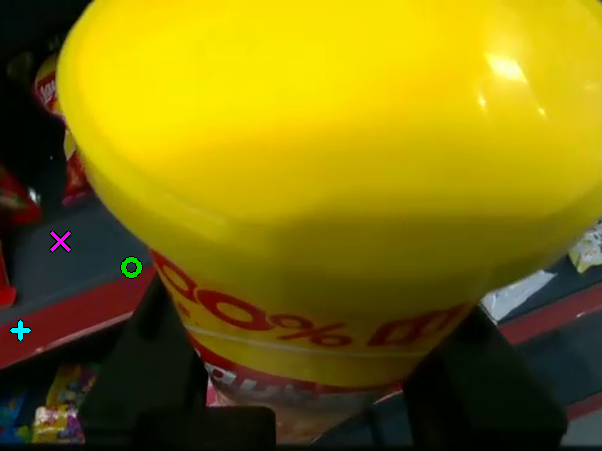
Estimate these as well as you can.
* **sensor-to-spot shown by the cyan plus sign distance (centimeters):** 37.1
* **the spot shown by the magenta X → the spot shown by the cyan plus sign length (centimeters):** 11.1
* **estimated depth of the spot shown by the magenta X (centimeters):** 44.3
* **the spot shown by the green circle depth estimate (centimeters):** 38.0
